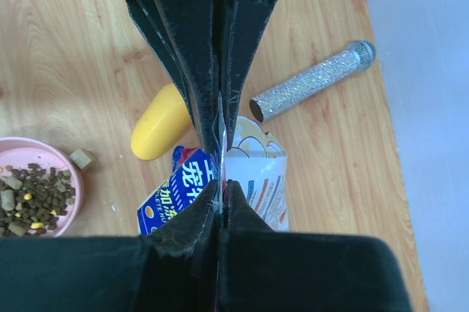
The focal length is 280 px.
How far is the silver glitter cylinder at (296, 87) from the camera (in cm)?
45.5
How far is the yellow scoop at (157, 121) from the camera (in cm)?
36.9
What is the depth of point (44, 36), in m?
0.357
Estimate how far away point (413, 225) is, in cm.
51.8
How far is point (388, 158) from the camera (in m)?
0.508
